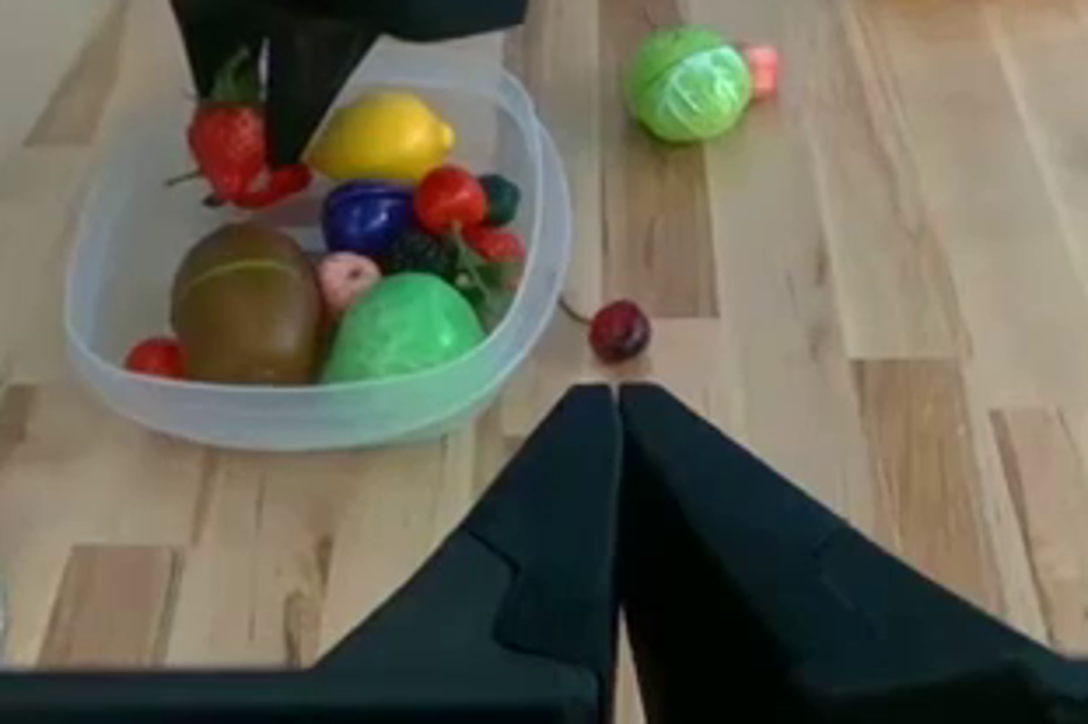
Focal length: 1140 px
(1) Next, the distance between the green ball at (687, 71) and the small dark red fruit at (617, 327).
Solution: ~0.113 m
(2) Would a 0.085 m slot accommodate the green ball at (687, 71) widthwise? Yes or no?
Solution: yes
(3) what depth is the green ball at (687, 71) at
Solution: ~0.449 m
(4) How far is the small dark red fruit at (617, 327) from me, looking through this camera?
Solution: ~0.401 m
